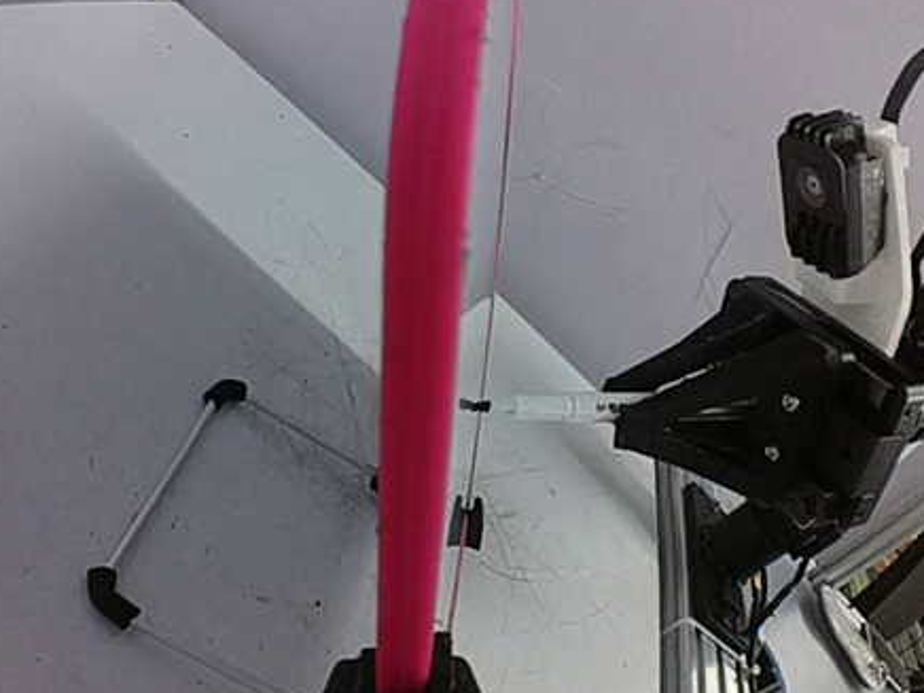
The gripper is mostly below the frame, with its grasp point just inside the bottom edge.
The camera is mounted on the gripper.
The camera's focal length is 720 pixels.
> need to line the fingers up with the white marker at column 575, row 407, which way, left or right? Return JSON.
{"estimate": "right"}
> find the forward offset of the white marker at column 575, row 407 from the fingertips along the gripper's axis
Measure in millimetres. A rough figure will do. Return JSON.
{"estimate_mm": 134}
